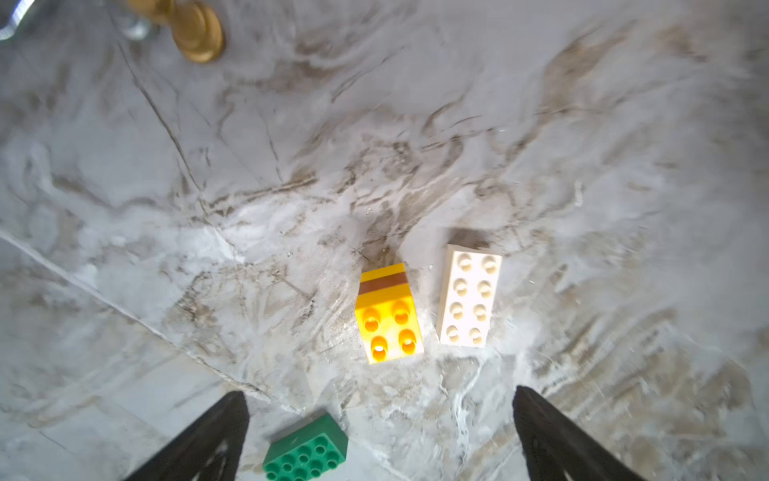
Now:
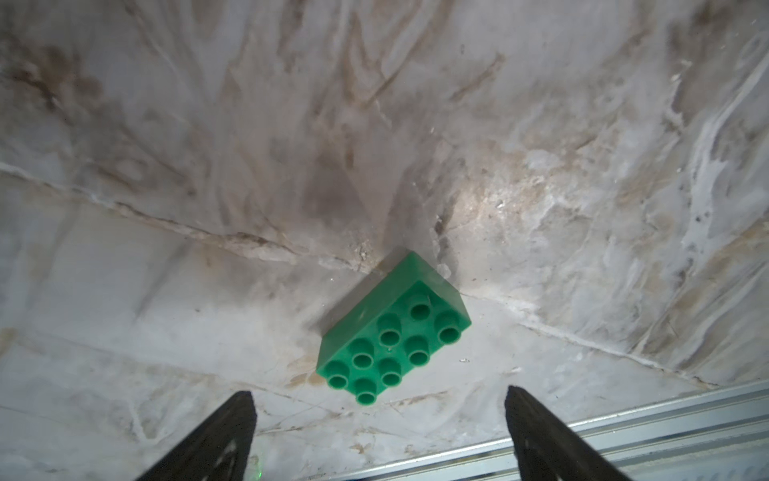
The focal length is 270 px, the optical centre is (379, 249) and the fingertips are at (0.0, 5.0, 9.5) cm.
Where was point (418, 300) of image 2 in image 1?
[320, 444]
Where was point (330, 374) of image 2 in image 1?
[268, 470]
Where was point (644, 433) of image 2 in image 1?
out of view
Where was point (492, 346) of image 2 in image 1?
[363, 473]
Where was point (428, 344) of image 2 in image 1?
[322, 466]
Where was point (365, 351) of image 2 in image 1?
[290, 462]
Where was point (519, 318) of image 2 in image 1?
[379, 461]
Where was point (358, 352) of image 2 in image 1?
[286, 462]
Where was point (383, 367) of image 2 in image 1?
[296, 473]
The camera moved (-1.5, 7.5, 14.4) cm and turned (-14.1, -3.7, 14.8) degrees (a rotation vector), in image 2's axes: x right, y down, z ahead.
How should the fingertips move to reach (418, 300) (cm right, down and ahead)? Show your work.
Match in image 1: (320, 444)
Lens distortion: small, but non-square pixels can throw off triangulation
Depth by eye ≈ 10.1 cm
Right of the camera = (x - centre x) * depth / focal length = (418 - 379) * 10.1 / 270 = 1.5 cm
Down from the camera = (y - centre y) * depth / focal length = (300 - 249) * 10.1 / 270 = 1.9 cm
From the fingertips = (right, down, depth) - fingertips = (1.5, 1.9, 10.1) - (0.0, 5.0, 9.5) = (1.5, -3.1, 0.6) cm
Would closing now pinch that exact spot? no
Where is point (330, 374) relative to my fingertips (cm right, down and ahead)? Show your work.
Match in image 1: (268, 470)
Lens distortion: small, but non-square pixels can throw off triangulation
Depth by eye ≈ 11.7 cm
Right of the camera ≈ -2.1 cm
Down from the camera ≈ 5.1 cm
From the fingertips = (right, down, depth) - fingertips = (-2.1, 5.1, 11.7) - (0.0, 5.0, 9.5) = (-2.1, 0.1, 2.2) cm
Would closing now pinch that exact spot? no
